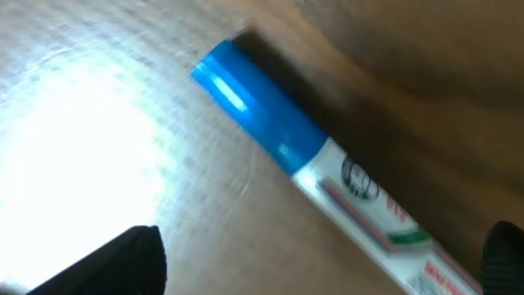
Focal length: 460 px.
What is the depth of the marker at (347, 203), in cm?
12.1
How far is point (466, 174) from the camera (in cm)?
13.5
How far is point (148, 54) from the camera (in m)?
0.13
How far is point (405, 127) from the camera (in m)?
0.13
